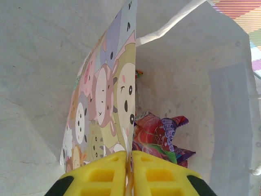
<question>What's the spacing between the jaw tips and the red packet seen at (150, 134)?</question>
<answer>9.0 cm</answer>
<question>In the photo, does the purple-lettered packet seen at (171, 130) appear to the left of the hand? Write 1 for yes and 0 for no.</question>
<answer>0</answer>
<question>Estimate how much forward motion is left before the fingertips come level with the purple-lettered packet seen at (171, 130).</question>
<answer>7.5 cm</answer>
